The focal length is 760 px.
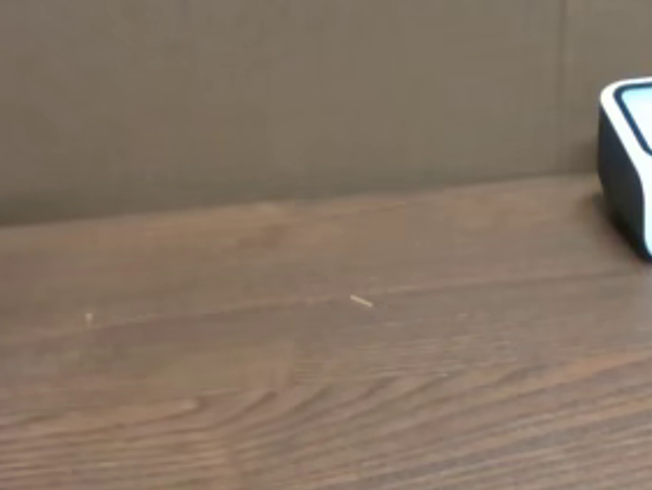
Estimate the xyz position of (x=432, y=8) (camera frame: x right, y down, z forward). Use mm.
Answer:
(82, -178, 571)

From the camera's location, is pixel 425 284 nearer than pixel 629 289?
No

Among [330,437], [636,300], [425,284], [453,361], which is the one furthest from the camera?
[425,284]

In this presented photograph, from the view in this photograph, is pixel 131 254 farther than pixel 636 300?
Yes

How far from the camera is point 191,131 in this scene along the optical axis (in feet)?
2.06

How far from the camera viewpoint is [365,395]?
1.283 feet

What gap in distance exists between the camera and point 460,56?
23.02 inches

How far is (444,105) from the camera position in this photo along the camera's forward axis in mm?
604

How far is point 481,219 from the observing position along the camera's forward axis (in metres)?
0.56

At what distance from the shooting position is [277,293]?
1.639 ft

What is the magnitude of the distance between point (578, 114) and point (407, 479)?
0.38 m

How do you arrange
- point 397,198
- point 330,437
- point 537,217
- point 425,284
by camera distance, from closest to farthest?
point 330,437 → point 425,284 → point 537,217 → point 397,198

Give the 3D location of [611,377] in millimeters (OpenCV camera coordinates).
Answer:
(149, 69, 375)

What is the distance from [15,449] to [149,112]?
1.016ft

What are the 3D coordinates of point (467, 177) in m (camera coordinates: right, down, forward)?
(0.120, -0.057, 0.628)

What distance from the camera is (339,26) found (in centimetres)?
58.3

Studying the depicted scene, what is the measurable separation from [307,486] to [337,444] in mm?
29

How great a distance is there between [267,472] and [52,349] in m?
0.19

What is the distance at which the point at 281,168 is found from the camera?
63.8 cm

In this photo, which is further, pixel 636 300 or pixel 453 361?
pixel 636 300

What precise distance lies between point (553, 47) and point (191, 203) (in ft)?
1.05

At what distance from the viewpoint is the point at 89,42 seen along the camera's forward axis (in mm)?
605

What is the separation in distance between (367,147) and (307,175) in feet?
0.18
